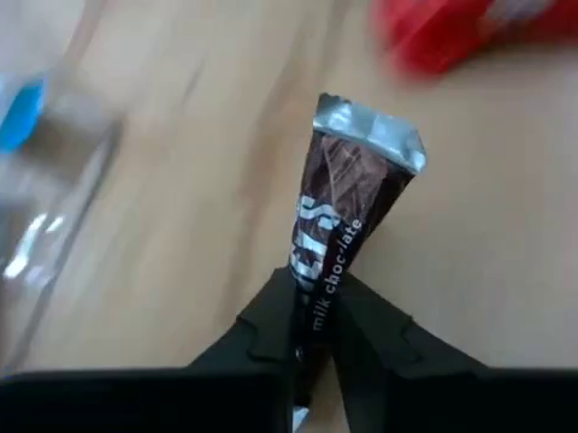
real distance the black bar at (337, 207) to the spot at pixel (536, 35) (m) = 0.102
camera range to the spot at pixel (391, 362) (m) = 0.063
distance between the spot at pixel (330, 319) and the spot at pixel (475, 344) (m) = 0.042
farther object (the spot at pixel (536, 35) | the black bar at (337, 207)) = spot at pixel (536, 35)
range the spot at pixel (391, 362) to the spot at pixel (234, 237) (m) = 0.078
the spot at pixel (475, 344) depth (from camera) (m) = 0.105
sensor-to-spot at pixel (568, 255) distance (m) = 0.109
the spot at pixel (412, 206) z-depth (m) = 0.122
